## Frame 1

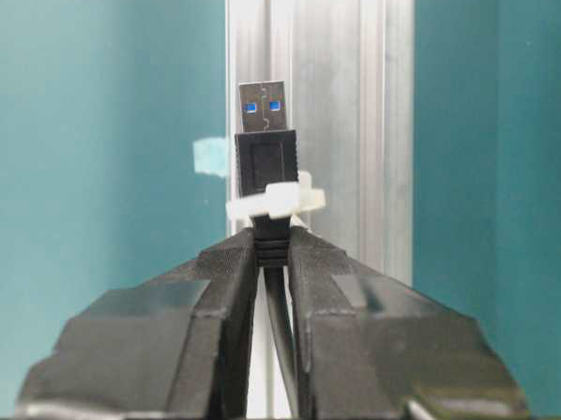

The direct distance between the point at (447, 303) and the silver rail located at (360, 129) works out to 0.077 metres.
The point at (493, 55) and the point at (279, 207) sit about 0.129 metres from each other.
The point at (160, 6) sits 0.220 metres from the camera.
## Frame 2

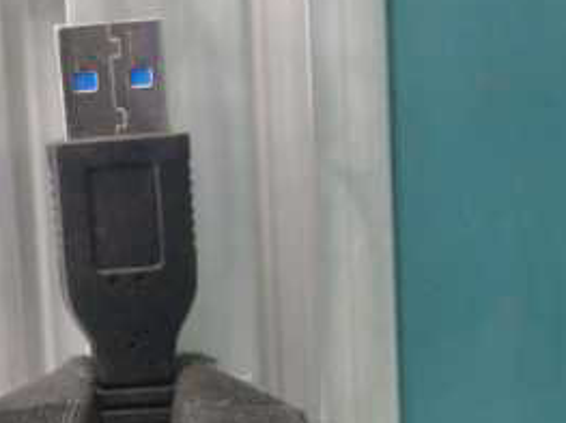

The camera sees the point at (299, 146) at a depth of 0.197 metres.
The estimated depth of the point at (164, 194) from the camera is 0.152 metres.
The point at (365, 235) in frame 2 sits 0.203 metres from the camera.
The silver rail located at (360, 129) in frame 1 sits 0.214 metres from the camera.
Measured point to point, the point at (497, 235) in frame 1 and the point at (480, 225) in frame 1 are 0.008 metres apart.
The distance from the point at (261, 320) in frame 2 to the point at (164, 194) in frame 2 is 0.048 metres.
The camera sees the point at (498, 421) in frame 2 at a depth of 0.219 metres.
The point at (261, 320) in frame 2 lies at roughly 0.196 metres from the camera.
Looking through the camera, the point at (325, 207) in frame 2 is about 0.199 metres away.
